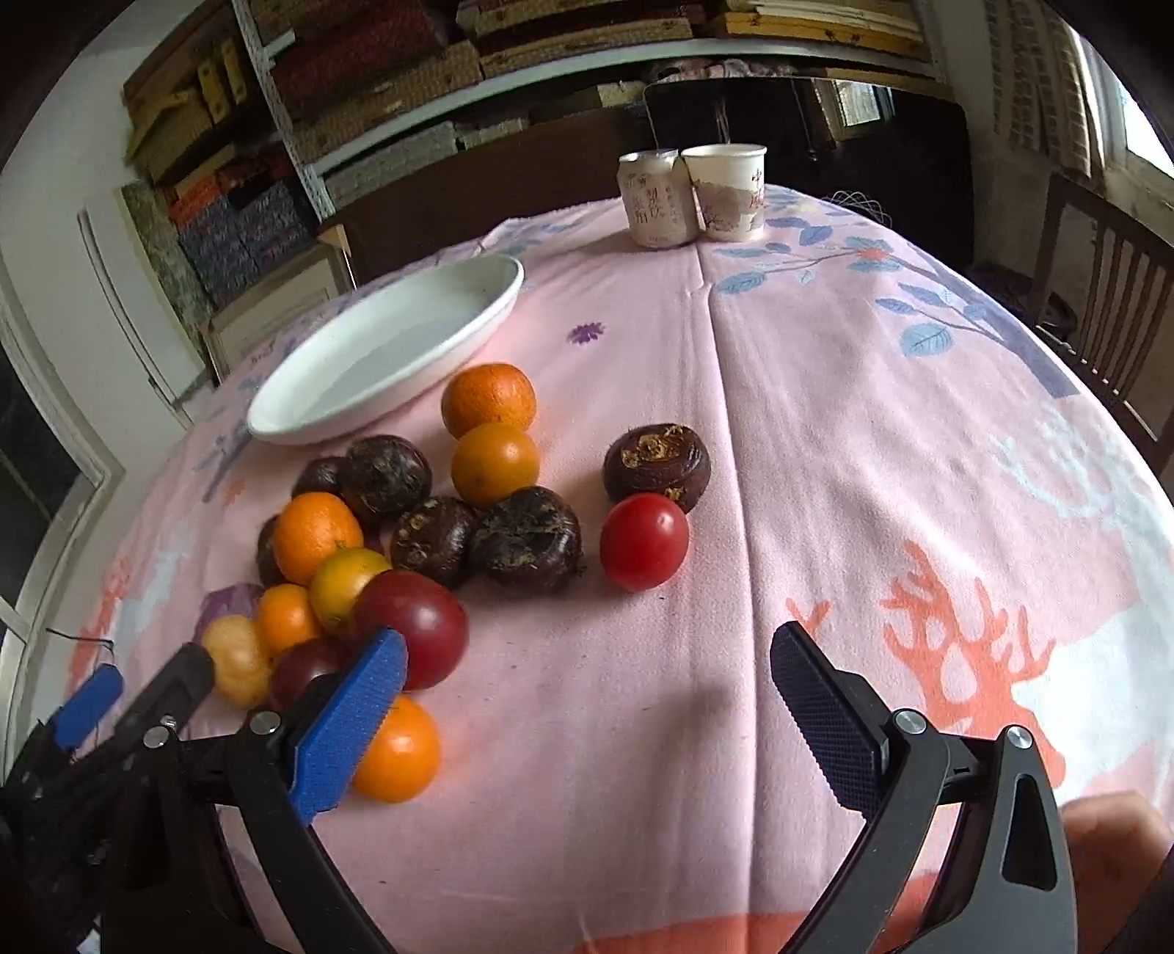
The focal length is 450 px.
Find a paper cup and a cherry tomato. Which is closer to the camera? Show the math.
Paper cup: pixel (727, 177), depth ~ 28.6 cm
Cherry tomato: pixel (646, 528), depth ~ 13.9 cm
Compare the depths: 13.9 < 28.6
Closer to the camera: cherry tomato
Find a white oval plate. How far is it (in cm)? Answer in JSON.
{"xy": [397, 343], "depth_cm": 36.4}
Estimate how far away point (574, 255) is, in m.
0.391
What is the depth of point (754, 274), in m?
0.278
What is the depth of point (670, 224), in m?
0.339
